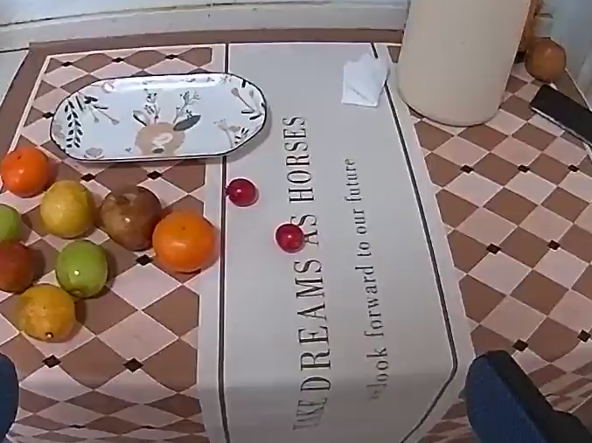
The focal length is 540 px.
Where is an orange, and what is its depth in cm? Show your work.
Position in the image: (184, 238)
Edges: (152, 242), (215, 242)
Span in pixels = 215 - 152 = 63 px
True span ≈ 6.3 cm
Depth = focal length · true span / span in pixels = 540 · 6.3 / 63 = 54.0 cm
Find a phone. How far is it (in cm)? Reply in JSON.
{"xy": [553, 105], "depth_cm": 69.4}
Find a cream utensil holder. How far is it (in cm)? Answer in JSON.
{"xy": [465, 25], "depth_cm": 56.8}
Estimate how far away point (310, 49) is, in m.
0.788
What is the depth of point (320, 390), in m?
0.479
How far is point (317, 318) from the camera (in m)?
0.512
